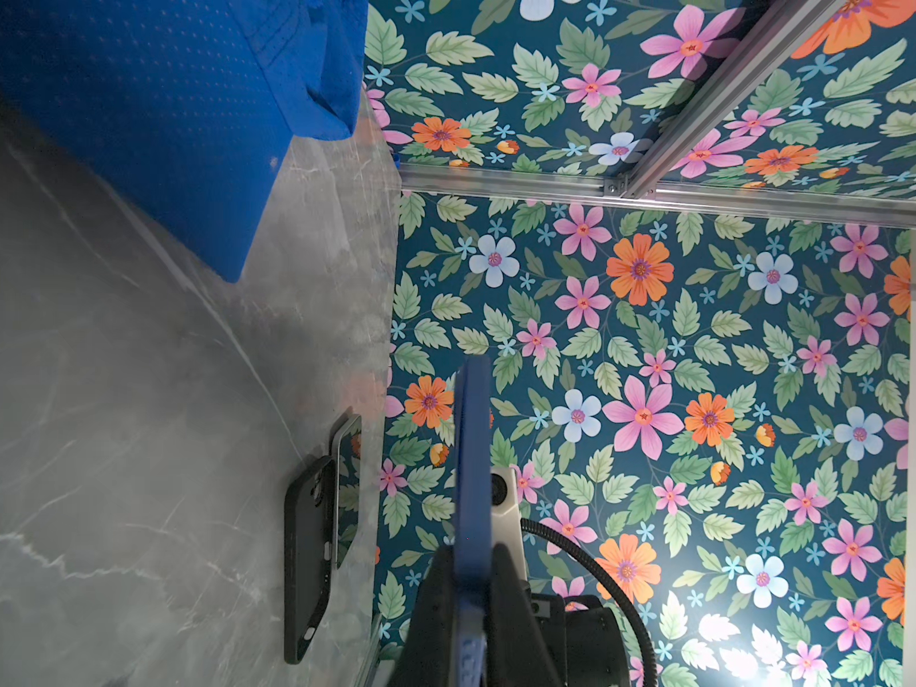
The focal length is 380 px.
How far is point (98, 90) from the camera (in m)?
0.107
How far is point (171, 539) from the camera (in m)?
0.184
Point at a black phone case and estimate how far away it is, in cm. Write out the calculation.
Location: (312, 492)
Opposite edges: (305, 651), (311, 465)
Size in pixels = sqrt((311 - 305)**2 + (651 - 465)**2) = 186 px
Physical size ~ 16.1 cm
Depth = focal length * physical size / size in pixels = 380 * 16.1 / 186 = 32.9 cm
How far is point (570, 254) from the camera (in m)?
0.687
